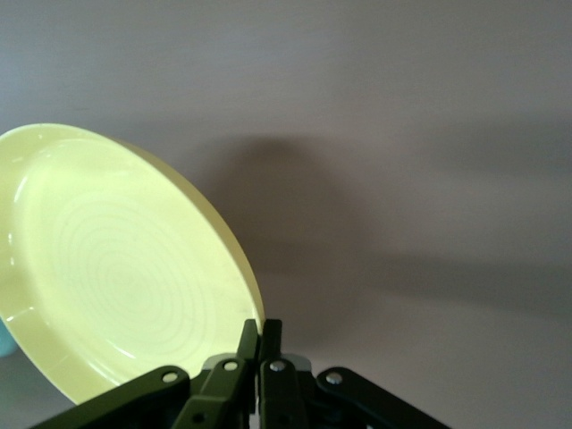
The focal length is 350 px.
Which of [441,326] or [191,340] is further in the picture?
[441,326]

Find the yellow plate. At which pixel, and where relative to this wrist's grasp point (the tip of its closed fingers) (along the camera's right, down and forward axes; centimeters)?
(117, 268), offset (-8.7, -3.0, 3.3)

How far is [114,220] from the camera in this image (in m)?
0.18

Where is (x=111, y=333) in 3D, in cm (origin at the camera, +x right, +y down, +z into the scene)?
(-11.3, 7.5, 21.9)

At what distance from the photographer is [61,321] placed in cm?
22.5

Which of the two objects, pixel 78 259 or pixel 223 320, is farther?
pixel 78 259

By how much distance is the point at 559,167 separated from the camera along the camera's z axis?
0.20m

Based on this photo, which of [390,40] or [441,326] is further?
[441,326]

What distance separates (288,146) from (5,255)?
19.0 centimetres

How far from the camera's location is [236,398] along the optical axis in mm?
102

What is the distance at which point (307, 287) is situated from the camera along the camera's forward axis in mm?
274

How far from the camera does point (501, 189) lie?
8.18 inches

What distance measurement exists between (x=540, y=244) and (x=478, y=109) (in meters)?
0.09

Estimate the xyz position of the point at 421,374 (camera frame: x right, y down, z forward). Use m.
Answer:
(0.104, 0.124, 0.268)

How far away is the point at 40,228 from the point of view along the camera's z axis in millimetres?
203

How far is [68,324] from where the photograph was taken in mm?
225

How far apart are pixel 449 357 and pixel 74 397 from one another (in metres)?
0.26

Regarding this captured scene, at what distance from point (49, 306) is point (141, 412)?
6.73 inches
